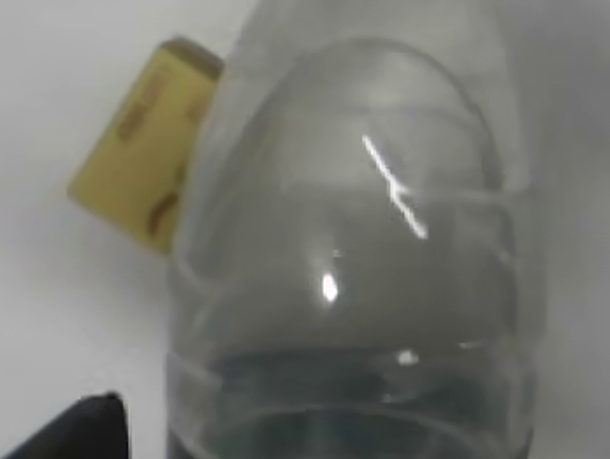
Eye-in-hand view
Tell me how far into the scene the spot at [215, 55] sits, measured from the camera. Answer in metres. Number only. 0.160
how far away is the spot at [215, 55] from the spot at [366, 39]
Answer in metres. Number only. 0.028
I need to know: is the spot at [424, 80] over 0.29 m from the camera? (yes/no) No
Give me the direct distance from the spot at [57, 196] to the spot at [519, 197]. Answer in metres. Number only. 0.089
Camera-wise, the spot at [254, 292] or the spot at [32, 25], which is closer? spot at [254, 292]
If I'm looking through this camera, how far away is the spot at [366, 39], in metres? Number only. 0.154
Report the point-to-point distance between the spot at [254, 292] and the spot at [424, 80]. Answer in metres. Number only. 0.051
